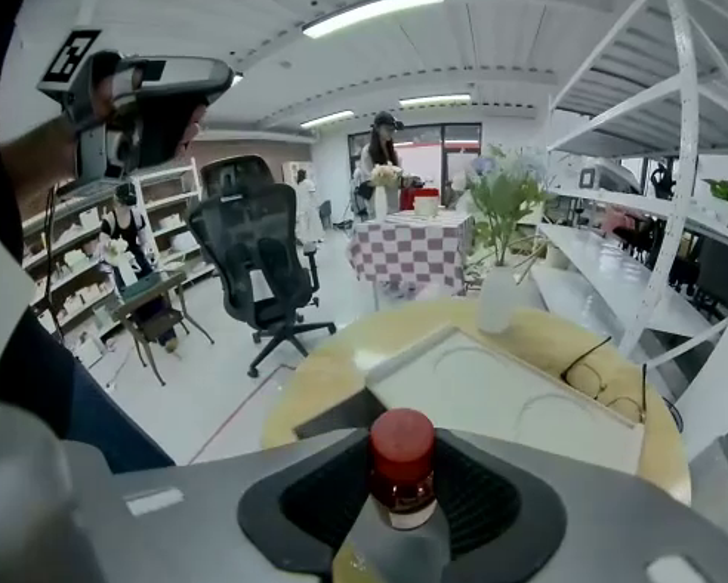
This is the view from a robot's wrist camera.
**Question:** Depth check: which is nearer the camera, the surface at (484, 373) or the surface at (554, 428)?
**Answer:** The surface at (554, 428).

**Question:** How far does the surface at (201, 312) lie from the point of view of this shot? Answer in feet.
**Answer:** Roughly 7.9 feet.

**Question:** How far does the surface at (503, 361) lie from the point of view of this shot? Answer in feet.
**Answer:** Roughly 0.7 feet.

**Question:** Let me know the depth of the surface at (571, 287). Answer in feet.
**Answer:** Roughly 5.1 feet.

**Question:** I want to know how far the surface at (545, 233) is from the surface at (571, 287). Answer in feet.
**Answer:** Roughly 1.9 feet.

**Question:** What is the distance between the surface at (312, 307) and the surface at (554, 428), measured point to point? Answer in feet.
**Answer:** Roughly 7.1 feet.

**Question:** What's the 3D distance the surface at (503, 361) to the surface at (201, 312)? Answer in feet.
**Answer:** Roughly 9.9 feet.

